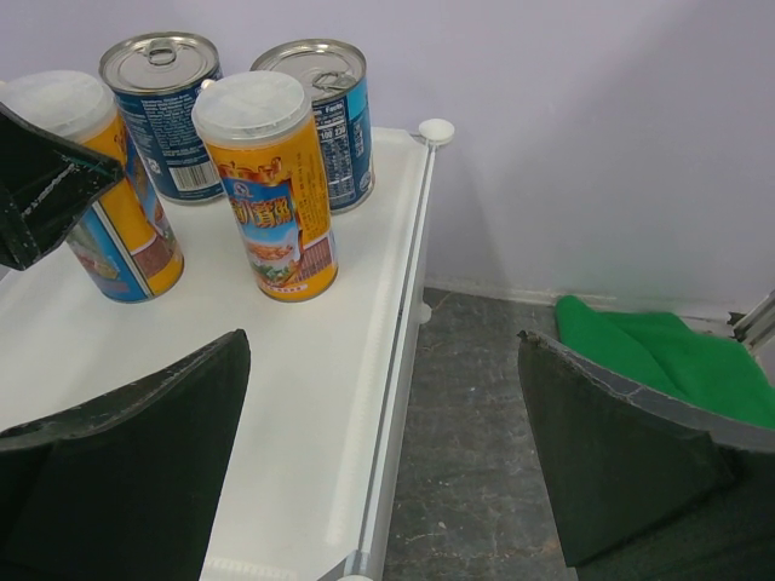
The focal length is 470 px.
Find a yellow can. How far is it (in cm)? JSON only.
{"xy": [269, 182], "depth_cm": 26.6}
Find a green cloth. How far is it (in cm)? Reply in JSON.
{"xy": [654, 351], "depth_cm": 62.9}
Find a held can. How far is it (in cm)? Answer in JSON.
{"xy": [109, 206], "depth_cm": 28.6}
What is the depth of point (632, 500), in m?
0.078
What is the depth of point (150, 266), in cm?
33.4
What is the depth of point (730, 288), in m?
0.660
